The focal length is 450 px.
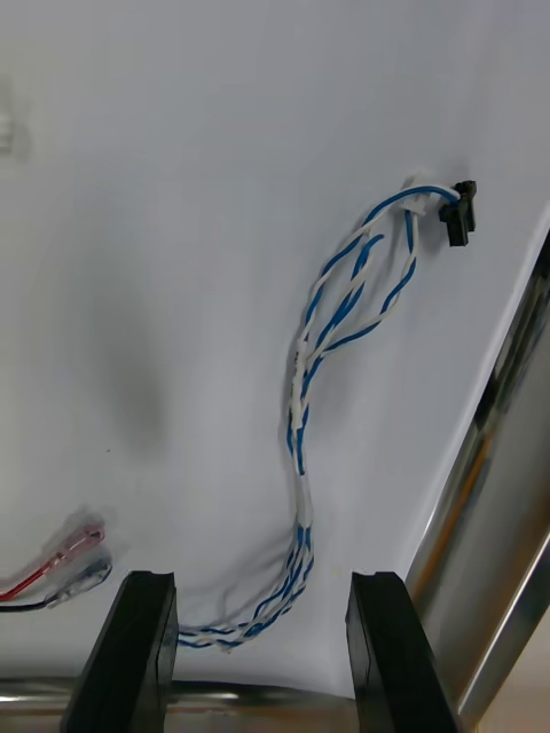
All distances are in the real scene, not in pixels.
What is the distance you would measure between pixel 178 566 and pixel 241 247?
101 mm

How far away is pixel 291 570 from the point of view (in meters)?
0.147

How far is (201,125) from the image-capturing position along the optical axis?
3.57 inches

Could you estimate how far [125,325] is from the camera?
10.7cm

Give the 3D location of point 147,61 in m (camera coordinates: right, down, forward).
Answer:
(-0.022, -0.058, 0.085)

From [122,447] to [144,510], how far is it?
0.075 ft

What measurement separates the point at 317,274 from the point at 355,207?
0.055ft

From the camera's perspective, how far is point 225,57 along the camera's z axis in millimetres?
86

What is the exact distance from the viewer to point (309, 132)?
0.304ft

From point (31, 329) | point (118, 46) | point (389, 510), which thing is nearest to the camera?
point (118, 46)

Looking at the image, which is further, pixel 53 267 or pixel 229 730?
pixel 229 730

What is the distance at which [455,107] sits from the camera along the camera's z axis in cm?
9.3

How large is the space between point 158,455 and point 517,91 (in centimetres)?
11.9

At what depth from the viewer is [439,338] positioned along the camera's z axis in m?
0.115

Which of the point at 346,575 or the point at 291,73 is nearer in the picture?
the point at 291,73

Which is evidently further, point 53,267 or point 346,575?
point 346,575

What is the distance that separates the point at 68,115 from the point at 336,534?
5.15 inches

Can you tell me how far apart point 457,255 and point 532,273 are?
20mm

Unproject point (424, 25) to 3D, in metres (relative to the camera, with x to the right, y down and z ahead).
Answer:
(0.031, -0.066, 0.086)

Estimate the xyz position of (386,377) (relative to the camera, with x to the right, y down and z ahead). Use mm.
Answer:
(32, 3, 119)

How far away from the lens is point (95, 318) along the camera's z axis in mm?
106

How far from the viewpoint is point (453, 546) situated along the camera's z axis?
0.458ft

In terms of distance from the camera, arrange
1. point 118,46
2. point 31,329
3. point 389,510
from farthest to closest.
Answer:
point 389,510, point 31,329, point 118,46
